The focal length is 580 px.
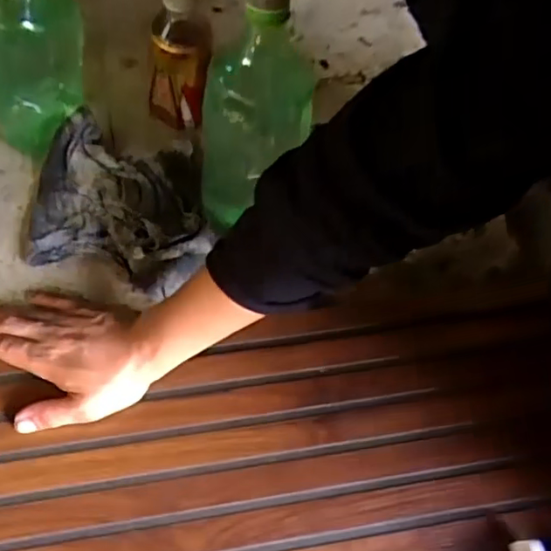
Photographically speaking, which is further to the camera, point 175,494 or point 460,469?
point 460,469

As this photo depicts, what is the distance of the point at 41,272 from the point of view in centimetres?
50.0

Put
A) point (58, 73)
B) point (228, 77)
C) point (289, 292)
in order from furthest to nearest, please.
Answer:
point (58, 73) → point (228, 77) → point (289, 292)

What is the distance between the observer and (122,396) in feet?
1.356

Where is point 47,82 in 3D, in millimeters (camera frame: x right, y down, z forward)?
(-202, -167, 522)

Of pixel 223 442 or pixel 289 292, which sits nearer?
pixel 289 292

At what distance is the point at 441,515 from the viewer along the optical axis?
1.381ft

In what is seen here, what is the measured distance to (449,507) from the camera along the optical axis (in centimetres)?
42.4

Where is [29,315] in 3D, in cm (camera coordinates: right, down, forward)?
(-19.8, 3.3, 45.0)

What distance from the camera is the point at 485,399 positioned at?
47.5cm

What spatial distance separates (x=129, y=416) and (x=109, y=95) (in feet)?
1.213

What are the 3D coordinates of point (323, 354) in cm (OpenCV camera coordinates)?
(3.9, 6.7, 47.9)

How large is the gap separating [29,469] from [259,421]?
176mm

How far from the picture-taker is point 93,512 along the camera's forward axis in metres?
0.387

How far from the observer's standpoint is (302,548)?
393 millimetres

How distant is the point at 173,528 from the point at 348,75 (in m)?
0.524

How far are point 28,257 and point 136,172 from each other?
0.409 feet

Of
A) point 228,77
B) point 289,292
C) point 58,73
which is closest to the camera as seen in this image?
point 289,292

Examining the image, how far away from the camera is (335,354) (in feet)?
1.578

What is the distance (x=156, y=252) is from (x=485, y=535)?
0.338 m

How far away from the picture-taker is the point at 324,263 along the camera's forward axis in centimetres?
35.6

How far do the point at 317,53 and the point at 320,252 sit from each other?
1.395ft

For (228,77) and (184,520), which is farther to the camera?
(228,77)
